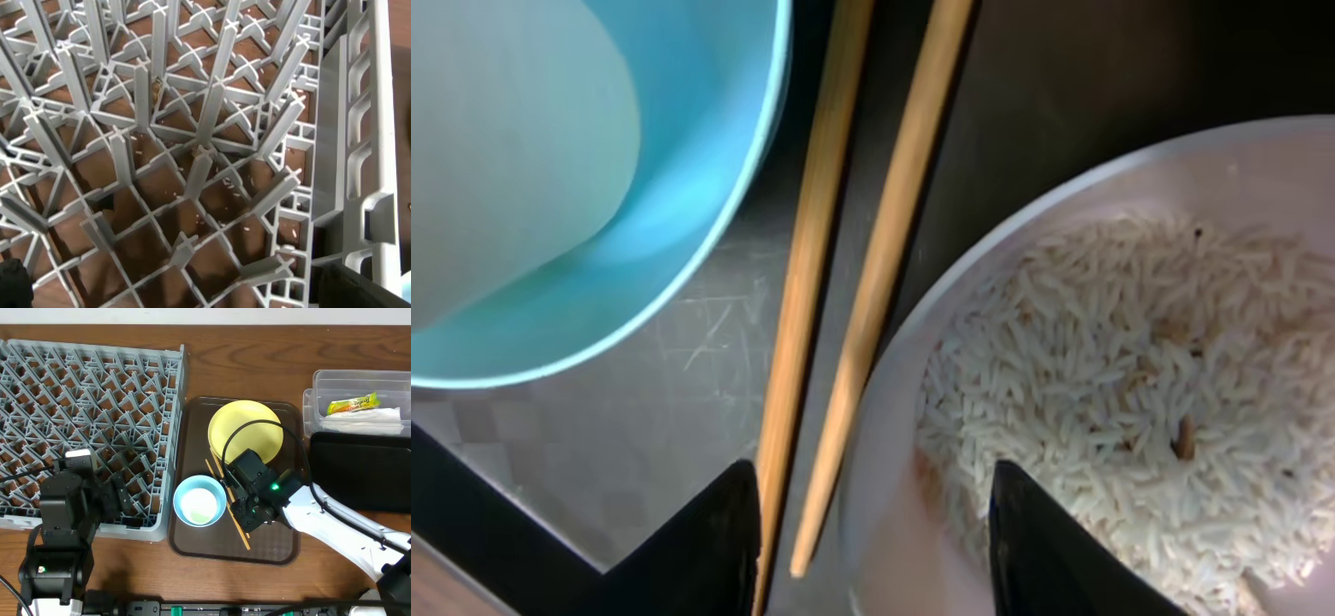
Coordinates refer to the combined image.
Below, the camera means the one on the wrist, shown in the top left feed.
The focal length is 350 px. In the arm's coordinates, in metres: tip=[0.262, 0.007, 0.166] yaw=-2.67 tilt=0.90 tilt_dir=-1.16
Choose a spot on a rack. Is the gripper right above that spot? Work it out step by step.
Rack: pixel (236, 182)
Where the gripper would land: (153, 303)
Gap right in the image ≈ 0.063 m
Gap up in the image ≈ 0.091 m
Image right, in the arm's axes = (cos(yaw), sin(yaw)) = (cos(-2.67), sin(-2.67)) = (-0.891, -0.454)
Image up, in the arm's axes = (-sin(yaw), cos(yaw)) = (0.454, -0.891)
Move = gap right × image right + gap up × image up = 0.063 × (-0.891, -0.454) + 0.091 × (0.454, -0.891) = (-0.015, -0.110) m
Goal = tip + move = (0.262, 0.007) + (-0.015, -0.110) = (0.247, -0.103) m
Length of the move = √((-0.015)² + (-0.110)²) = 0.111 m
Lined up (within 0.02 m)? 0.111 ≥ 0.02, so no
